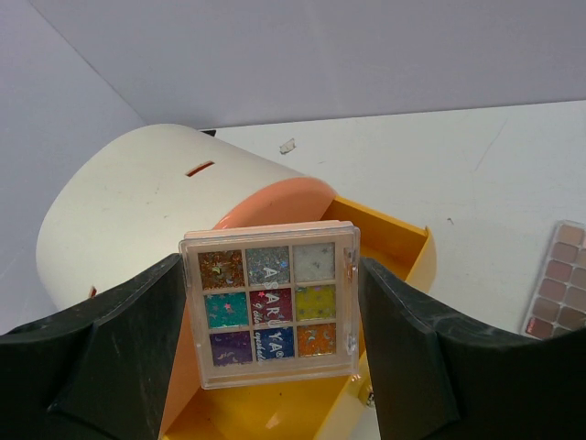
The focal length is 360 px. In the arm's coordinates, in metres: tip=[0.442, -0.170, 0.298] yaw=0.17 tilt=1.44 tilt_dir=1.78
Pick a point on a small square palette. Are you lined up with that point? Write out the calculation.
Small square palette: at (273, 302)
Where the gripper would land, going straight down: (273, 264)
Offset right in the picture: about -0.002 m
Offset up in the picture: about -0.015 m
Picture right, in the arm's axes = (cos(yaw), sin(yaw)) = (cos(0.17), sin(0.17)) = (0.986, 0.169)
Picture up, in the arm's axes = (-sin(yaw), cos(yaw)) = (-0.169, 0.986)
Move = offset right * picture right + offset up * picture up = -0.002 * (0.986, 0.169) + (-0.015) * (-0.169, 0.986) = (0.001, -0.015) m
Goal = tip + move = (0.442, -0.170) + (0.001, -0.015) = (0.443, -0.185) m
Length of the move = sqrt(0.001^2 + (-0.015)^2) = 0.015 m
Lined up (within 0.02 m)? 0.015 < 0.02, so yes
